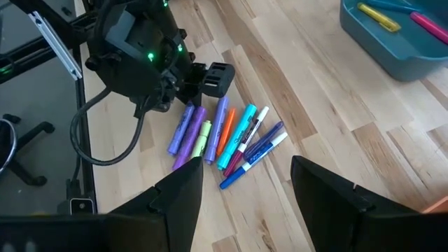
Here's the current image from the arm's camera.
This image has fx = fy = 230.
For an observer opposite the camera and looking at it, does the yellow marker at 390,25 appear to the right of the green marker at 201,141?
no

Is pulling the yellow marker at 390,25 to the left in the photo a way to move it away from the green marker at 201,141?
no

